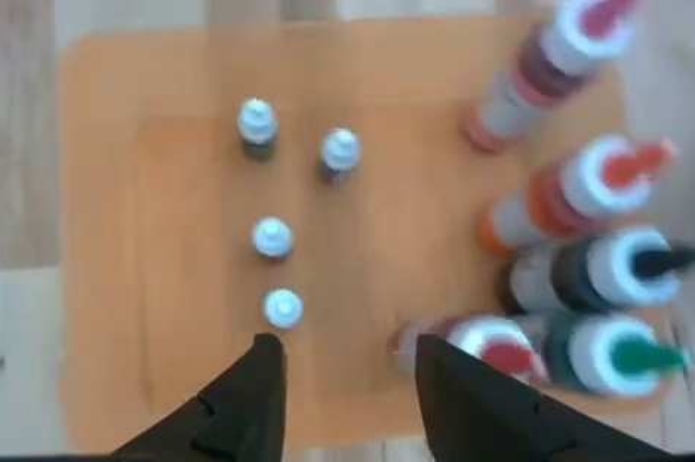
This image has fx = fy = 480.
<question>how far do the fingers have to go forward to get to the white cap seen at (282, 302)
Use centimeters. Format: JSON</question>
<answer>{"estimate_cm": 12.0}</answer>
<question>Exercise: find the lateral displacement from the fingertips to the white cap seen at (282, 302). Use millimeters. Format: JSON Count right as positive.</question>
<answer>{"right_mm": -22}</answer>
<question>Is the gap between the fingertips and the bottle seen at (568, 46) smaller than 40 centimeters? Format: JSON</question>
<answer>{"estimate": true}</answer>
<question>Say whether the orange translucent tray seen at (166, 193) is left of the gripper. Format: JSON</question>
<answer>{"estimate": true}</answer>
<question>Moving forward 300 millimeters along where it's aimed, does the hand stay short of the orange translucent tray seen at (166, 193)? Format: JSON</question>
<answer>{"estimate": false}</answer>
